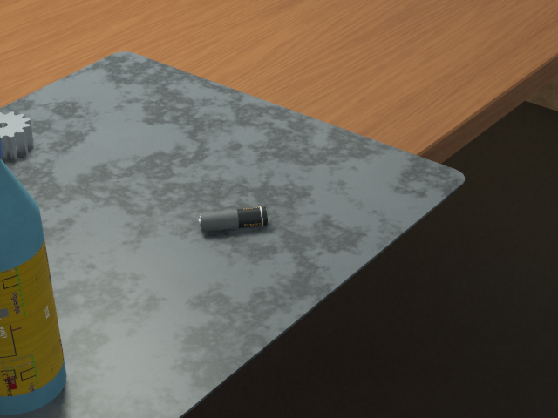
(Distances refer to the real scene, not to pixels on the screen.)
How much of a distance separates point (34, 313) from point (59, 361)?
0.051 m

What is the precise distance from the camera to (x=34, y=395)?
66.6 cm

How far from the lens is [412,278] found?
1783mm

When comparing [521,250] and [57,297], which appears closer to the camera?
[57,297]

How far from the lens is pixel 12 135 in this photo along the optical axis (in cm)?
91.1

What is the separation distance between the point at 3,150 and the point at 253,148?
0.207 meters

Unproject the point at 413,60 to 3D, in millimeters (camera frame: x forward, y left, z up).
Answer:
(1070, -131, 144)

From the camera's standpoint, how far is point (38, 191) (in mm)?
880

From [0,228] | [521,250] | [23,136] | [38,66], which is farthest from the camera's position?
[521,250]

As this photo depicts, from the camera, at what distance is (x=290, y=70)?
105.7cm

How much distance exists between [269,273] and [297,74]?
319 millimetres

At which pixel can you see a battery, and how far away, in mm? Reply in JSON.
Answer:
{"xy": [233, 219], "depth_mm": 822}

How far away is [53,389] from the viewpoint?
67.6cm

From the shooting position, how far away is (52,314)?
658 millimetres

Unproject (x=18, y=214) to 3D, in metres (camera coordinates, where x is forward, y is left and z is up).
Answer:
(0.609, 0.144, -0.003)

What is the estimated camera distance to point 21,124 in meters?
0.927

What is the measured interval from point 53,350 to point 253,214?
0.698 ft

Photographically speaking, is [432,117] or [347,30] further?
[347,30]
